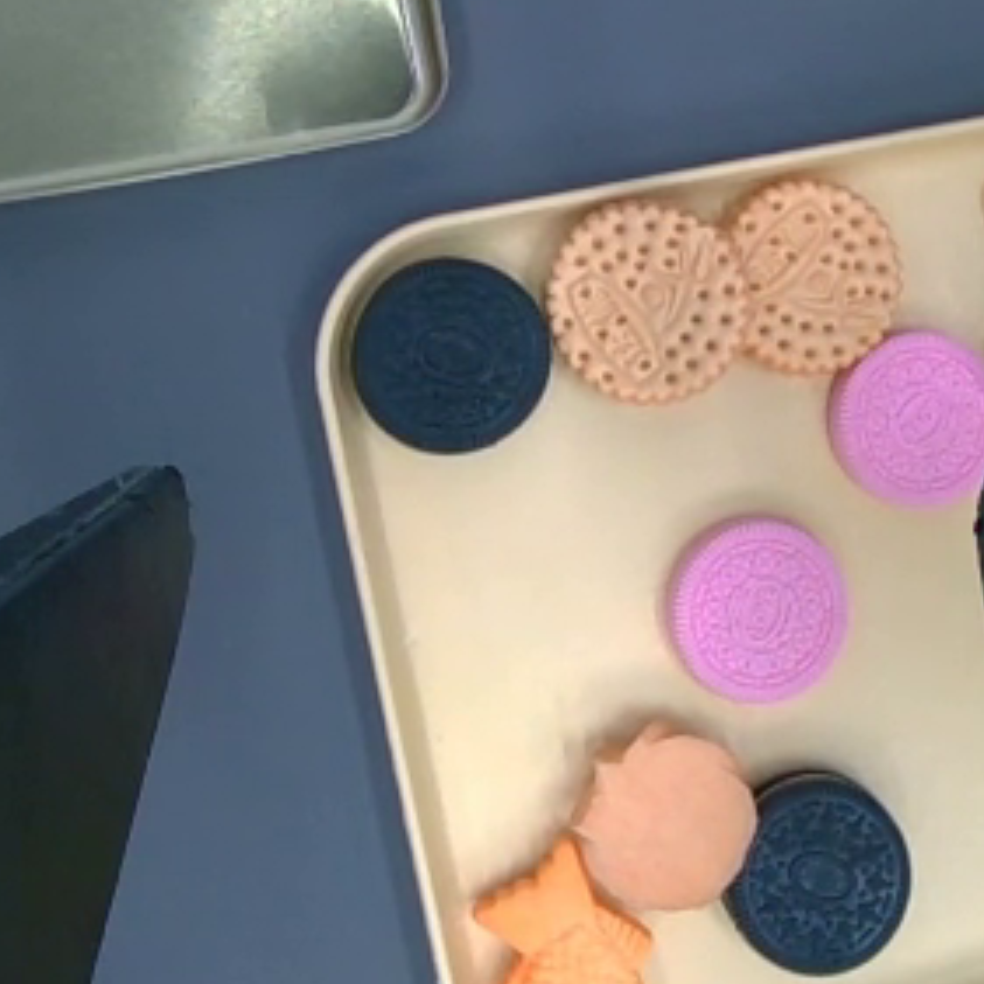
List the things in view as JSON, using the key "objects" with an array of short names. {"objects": ["cream tray", "metal tray", "dark blue round cookies", "pink round cookies", "peach round cookies with holes", "plain peach round piece", "orange star-shaped piece", "dark gripper finger", "blue surface"]}
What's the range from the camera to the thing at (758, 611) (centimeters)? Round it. 33 cm
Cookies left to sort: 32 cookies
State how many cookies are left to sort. There are 32 cookies left to sort.
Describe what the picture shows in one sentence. A cream tray on a blue surface holds cookie-like pieces in dark blue, pink, peach and orange, with part of a metal tray at the upper left and a dark gripper finger at the left edge.
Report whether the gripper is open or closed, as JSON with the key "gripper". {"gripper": "open"}
